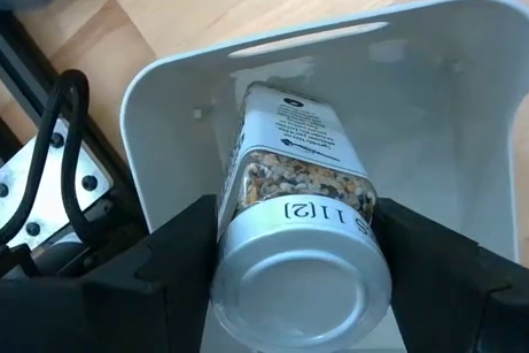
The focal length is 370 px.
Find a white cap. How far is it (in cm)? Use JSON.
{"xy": [302, 279], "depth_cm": 8.6}
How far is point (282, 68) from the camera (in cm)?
19.6
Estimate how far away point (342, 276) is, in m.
0.09
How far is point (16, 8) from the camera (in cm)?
20.7
